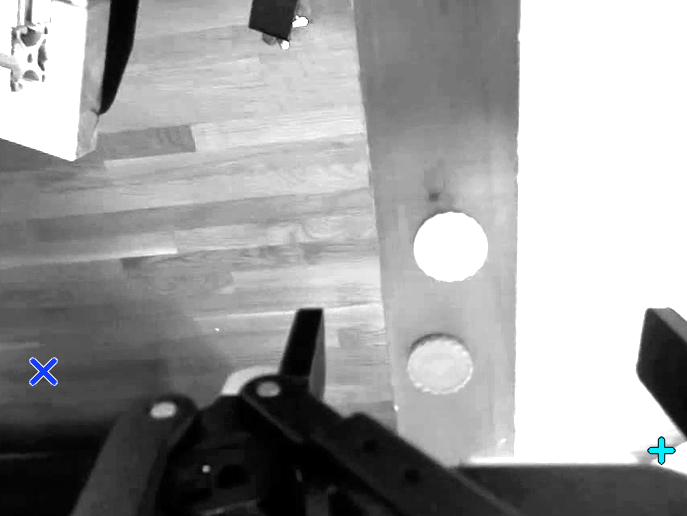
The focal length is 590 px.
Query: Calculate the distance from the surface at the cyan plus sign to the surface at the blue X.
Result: 60.5in
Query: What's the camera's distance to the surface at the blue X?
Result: 61.9in
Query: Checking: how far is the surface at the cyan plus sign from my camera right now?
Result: 16.6in
